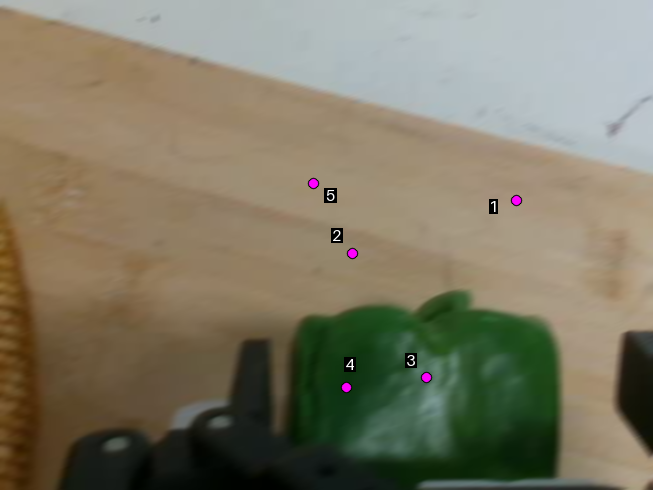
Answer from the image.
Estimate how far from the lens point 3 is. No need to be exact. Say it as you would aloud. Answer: Seventeen centimetres
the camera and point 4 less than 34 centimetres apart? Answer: Yes
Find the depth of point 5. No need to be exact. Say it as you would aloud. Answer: Twenty-five centimetres
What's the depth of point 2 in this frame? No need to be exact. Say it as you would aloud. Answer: Twenty-four centimetres
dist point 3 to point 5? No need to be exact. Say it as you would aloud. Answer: Ten centimetres
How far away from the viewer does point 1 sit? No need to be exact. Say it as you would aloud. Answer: Twenty-five centimetres
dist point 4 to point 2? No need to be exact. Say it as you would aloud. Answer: Eight centimetres
